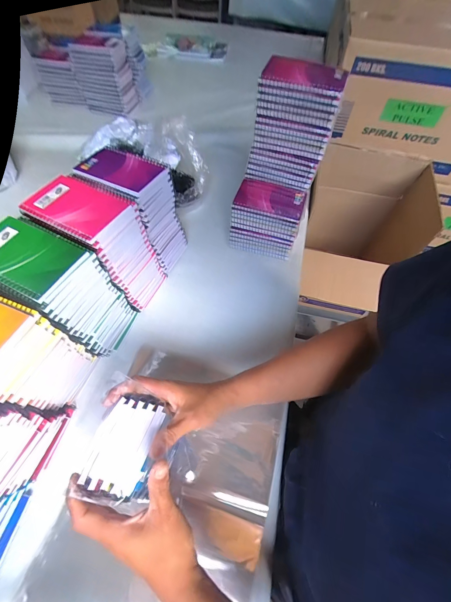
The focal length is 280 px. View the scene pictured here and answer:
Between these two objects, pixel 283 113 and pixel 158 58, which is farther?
pixel 158 58

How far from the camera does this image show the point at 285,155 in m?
0.52

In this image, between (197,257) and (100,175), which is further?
(197,257)

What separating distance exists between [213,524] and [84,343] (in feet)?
1.00

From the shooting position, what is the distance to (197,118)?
1.21 meters

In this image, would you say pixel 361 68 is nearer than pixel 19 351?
No

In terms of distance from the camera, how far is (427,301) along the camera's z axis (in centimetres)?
23.3

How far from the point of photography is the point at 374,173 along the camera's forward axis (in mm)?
835

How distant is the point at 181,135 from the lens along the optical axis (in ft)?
2.11

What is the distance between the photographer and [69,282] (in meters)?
0.34

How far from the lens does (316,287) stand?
0.84 meters

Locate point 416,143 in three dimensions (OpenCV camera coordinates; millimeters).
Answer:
(506, -418, 752)

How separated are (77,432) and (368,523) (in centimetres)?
39.5

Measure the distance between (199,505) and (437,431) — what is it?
33.2 cm

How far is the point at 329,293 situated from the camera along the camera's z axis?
844mm

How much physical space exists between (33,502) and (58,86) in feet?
3.61

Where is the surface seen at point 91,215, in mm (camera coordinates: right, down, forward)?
(-180, -114, 380)

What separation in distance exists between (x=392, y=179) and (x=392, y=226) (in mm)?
231

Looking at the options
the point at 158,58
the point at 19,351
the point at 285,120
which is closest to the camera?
the point at 19,351

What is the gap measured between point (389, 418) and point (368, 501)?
0.198 feet

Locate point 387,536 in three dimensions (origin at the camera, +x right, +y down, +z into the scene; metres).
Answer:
(0.103, 0.150, 0.181)

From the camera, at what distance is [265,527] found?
1.187ft

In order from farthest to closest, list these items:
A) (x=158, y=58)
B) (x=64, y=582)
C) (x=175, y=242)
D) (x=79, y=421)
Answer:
(x=158, y=58) → (x=175, y=242) → (x=79, y=421) → (x=64, y=582)
